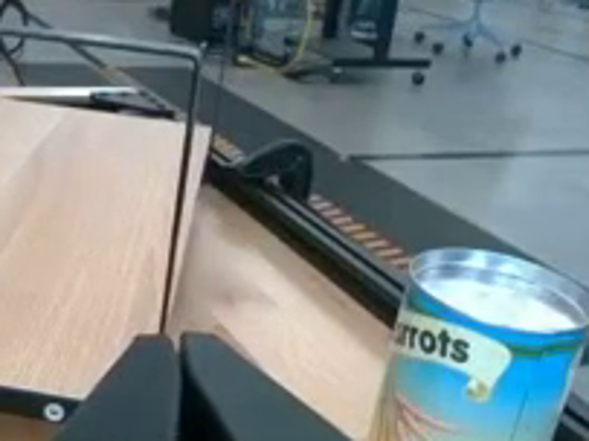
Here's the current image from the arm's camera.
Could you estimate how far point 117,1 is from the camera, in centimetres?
422.6 centimetres.
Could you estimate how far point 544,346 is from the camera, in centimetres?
35.6 centimetres.
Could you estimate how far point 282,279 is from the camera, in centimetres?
58.6 centimetres.
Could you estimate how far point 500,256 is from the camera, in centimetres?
40.4 centimetres.
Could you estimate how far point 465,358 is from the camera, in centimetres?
36.1 centimetres.
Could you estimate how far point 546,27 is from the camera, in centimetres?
534.7 centimetres.
